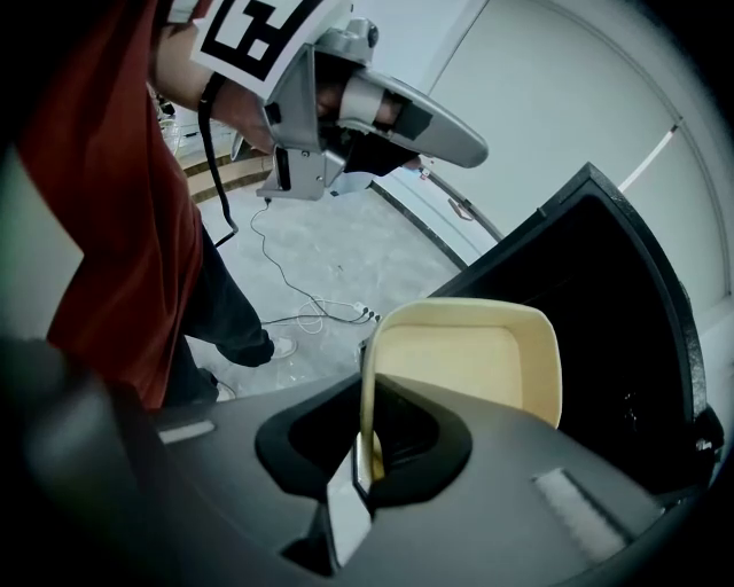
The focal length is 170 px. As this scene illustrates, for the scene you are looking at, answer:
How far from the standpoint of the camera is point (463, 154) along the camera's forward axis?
97mm

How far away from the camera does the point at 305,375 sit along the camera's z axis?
0.778 metres

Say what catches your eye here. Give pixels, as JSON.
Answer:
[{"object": "tray", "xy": [470, 367]}, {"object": "fridge", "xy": [608, 298]}]

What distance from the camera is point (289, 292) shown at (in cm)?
94.8

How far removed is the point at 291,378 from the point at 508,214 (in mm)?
2052

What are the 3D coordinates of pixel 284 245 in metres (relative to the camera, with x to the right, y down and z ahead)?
(-0.557, -0.289, 1.082)

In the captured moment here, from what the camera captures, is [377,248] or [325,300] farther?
[377,248]

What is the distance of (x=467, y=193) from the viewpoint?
1406 millimetres

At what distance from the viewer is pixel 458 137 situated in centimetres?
8.5

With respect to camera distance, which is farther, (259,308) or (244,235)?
(244,235)

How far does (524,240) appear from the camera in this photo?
21.1 cm

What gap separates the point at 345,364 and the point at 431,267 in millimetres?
1078

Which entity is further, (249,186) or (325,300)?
(249,186)

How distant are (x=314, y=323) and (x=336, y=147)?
35.44 inches

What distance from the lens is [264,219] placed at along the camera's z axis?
1.124 meters

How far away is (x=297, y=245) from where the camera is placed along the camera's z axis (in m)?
1.115

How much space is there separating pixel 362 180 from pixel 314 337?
5.159 ft

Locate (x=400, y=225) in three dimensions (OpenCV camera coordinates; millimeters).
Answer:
(323, -623, 1619)
